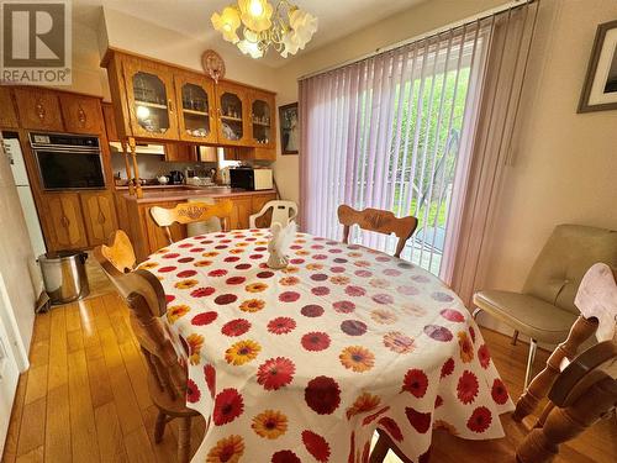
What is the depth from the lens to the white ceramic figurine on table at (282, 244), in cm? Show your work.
Edge pixels: (289, 221), (280, 269)
Actual span parallel to the image plane ≈ 20.7 cm
Span in the image = √((289 − 280)² + (269 − 221)²) = 49 px
Focal length ≈ 240 px
Distance from the camera = focal length × actual span ÷ span in the image = 240 × 20.7 ÷ 49 = 101.4 cm
